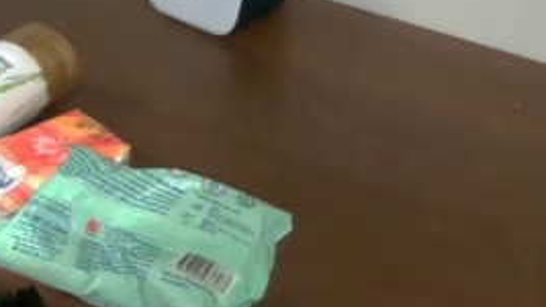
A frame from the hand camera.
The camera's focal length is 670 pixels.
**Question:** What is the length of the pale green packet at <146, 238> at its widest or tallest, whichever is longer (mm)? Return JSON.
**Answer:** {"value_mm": 108}

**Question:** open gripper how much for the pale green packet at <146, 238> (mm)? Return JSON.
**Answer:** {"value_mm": 63}

